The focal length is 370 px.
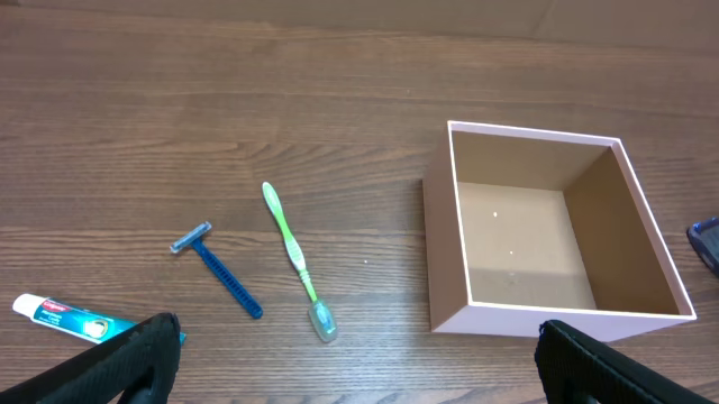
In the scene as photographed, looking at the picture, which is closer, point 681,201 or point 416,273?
point 416,273

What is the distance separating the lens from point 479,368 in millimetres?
344

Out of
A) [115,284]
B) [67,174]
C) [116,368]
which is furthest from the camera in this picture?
[67,174]

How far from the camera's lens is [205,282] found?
35.8 centimetres

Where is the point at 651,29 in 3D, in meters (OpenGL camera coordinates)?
(0.496, 0.297, -0.617)

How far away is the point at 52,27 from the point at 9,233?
340 millimetres

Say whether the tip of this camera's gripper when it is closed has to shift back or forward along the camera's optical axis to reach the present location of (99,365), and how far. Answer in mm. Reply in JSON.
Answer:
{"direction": "back", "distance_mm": 28}

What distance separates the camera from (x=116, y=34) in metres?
0.53

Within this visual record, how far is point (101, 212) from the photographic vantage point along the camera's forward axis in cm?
38.4

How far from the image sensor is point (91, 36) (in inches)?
20.52

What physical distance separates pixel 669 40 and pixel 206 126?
2.566 ft

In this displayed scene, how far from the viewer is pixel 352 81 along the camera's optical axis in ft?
1.73

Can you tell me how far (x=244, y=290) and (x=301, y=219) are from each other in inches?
3.81

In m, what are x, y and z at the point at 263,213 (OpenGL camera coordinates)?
(-0.108, -0.012, -0.403)

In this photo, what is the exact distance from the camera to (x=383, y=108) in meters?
0.51

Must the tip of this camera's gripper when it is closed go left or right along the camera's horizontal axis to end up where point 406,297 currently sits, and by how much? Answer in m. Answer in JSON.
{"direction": "right", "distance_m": 0.047}

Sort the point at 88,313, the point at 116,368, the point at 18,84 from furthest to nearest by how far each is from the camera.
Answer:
the point at 18,84 > the point at 88,313 > the point at 116,368

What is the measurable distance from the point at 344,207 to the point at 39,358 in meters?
0.31

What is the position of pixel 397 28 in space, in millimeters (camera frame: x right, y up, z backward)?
(59, 288, -599)

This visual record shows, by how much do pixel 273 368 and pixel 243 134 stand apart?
0.915ft

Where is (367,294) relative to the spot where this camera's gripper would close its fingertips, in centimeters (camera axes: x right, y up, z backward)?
(0.8, -5.9, -27.3)

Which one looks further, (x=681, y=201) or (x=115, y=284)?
(x=681, y=201)

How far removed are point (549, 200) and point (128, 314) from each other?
478mm

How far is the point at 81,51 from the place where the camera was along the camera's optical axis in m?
0.51

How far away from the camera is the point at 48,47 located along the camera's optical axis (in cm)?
50.1

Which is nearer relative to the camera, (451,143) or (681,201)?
(451,143)

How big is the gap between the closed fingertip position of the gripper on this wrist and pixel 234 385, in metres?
0.28
